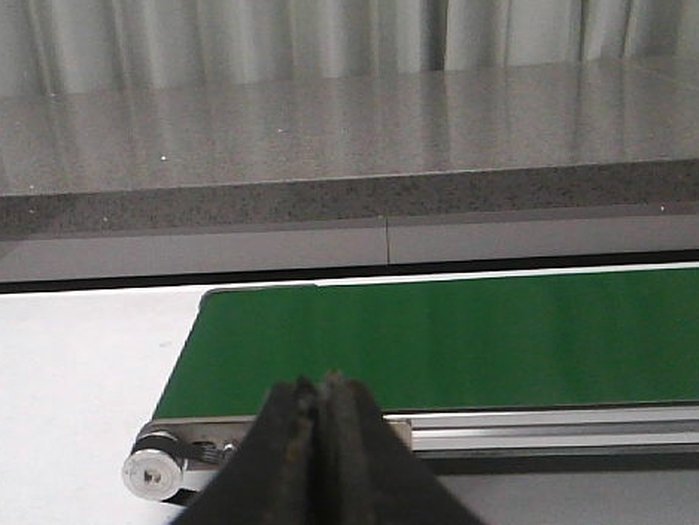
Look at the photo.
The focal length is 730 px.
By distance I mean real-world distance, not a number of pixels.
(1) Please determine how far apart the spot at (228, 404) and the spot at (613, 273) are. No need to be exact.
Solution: 0.27 m
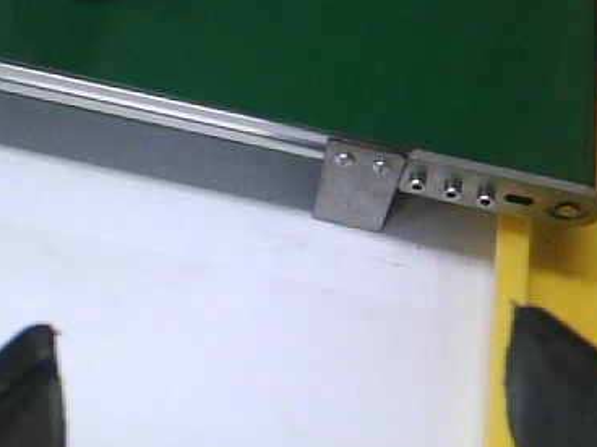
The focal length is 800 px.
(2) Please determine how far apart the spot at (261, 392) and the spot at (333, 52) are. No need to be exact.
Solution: 0.15 m
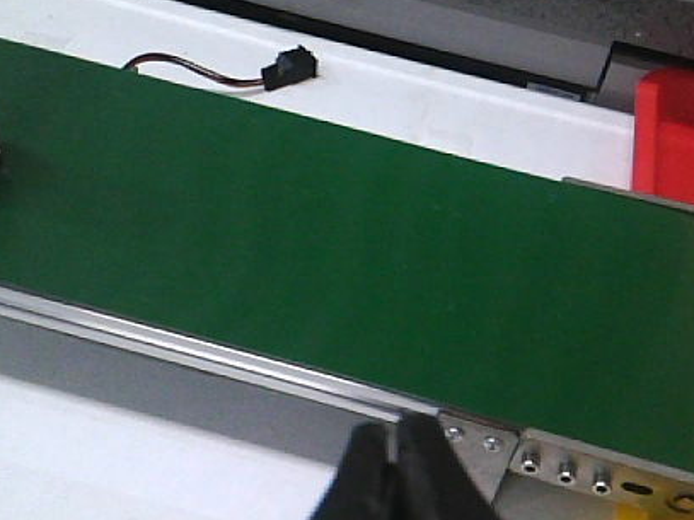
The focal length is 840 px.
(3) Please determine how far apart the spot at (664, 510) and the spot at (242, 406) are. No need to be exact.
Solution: 0.19 m
